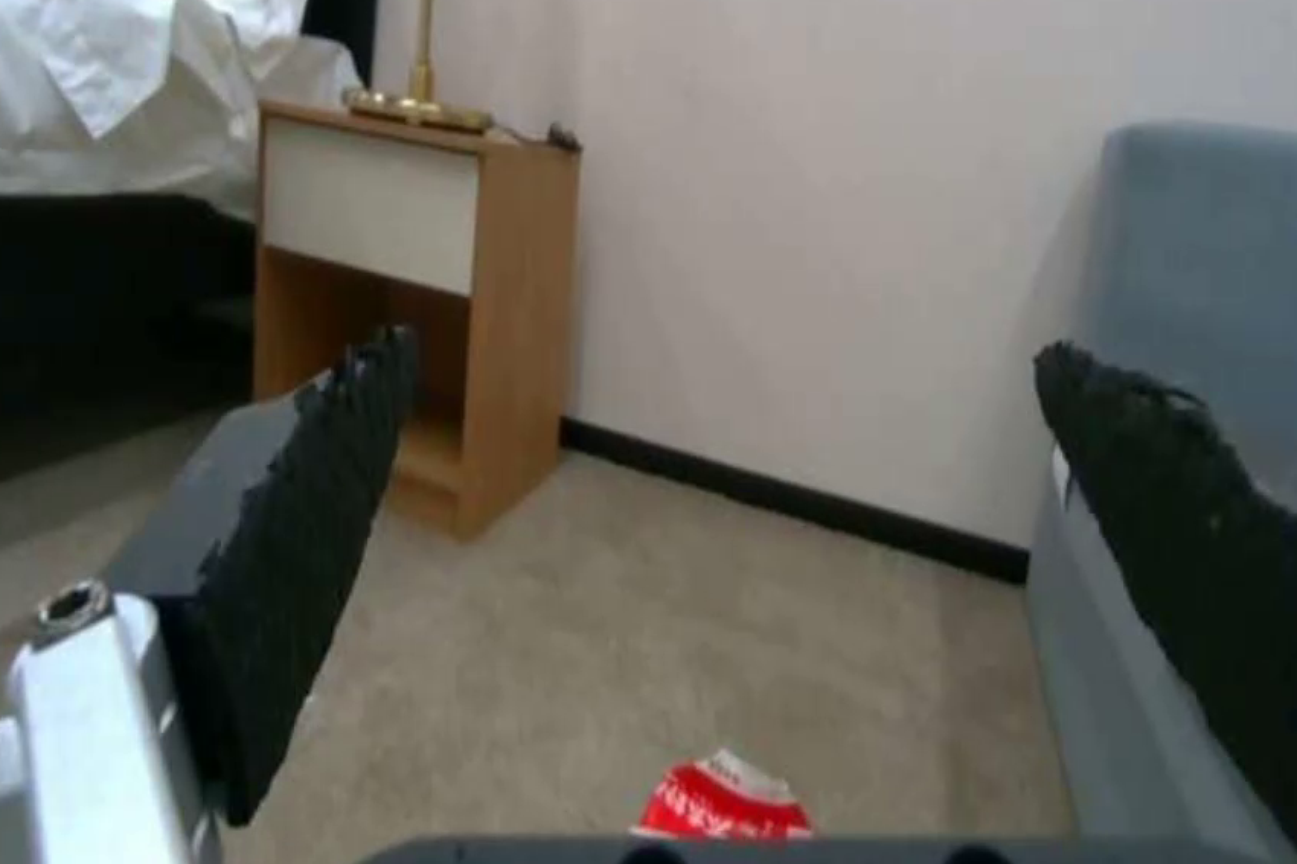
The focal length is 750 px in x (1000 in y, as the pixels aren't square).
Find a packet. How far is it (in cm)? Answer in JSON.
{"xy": [723, 796], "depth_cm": 71.5}
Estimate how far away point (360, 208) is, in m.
1.074
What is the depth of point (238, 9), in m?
1.190
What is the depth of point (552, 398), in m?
1.326
